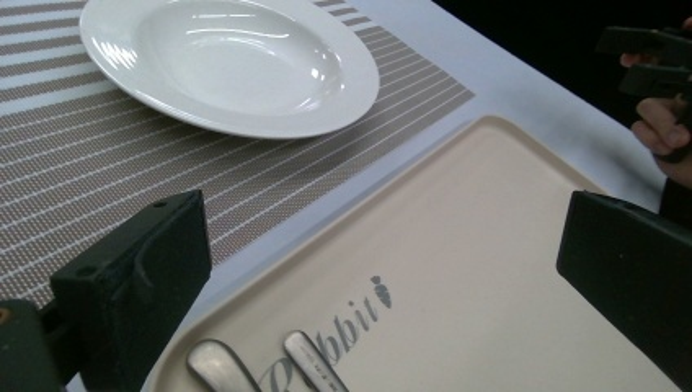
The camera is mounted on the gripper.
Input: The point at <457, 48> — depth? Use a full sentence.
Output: Along the camera's viewing axis, the point at <457, 48> is 48.1 centimeters out.
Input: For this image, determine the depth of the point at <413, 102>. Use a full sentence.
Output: From the viewpoint of this photo, the point at <413, 102> is 35.9 centimeters away.
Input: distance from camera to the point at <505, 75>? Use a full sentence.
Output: From the lens, the point at <505, 75> is about 47.2 centimeters away.
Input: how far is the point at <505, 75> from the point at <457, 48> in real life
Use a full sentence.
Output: The direct distance between the point at <457, 48> and the point at <505, 75> works out to 7.4 centimeters.
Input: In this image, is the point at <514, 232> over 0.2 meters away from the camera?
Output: Yes
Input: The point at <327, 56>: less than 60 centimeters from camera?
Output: Yes
